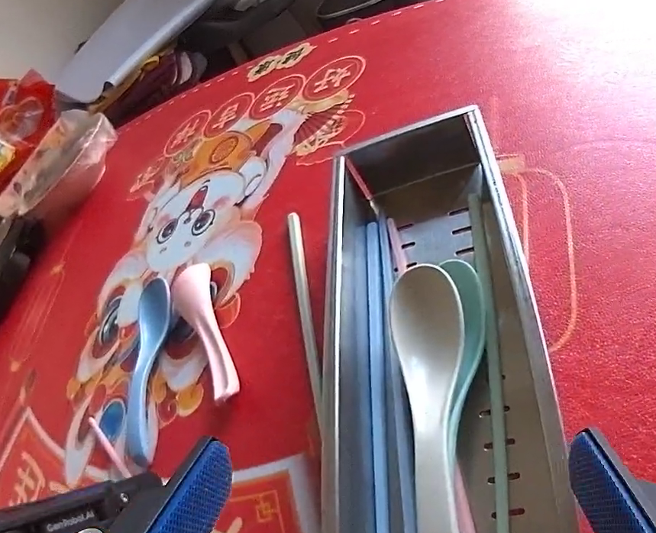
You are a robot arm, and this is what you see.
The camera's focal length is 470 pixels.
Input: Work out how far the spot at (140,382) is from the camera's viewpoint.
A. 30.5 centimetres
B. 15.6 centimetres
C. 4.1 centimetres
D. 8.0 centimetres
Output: A
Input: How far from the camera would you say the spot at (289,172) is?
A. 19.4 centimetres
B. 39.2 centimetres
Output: B
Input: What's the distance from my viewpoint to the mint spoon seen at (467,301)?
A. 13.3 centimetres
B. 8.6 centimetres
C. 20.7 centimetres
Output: C
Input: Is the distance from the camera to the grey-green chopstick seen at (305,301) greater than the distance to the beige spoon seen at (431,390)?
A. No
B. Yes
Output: B
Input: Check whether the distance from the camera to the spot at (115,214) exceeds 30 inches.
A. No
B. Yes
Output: A
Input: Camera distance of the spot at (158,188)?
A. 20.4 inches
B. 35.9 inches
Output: A
